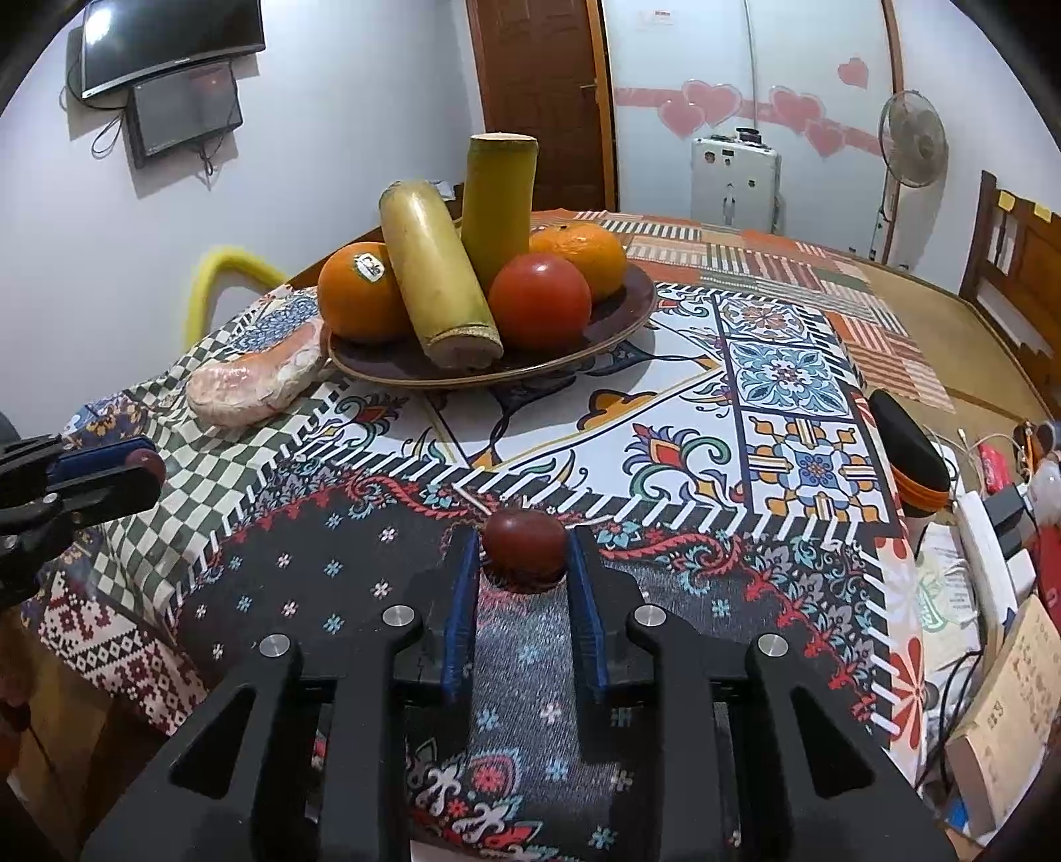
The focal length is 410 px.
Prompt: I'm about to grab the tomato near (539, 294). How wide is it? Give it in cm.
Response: approximately 4.7cm

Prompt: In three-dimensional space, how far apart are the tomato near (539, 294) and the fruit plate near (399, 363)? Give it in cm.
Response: approximately 8.4cm

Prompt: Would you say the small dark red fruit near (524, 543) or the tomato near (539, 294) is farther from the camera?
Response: the tomato

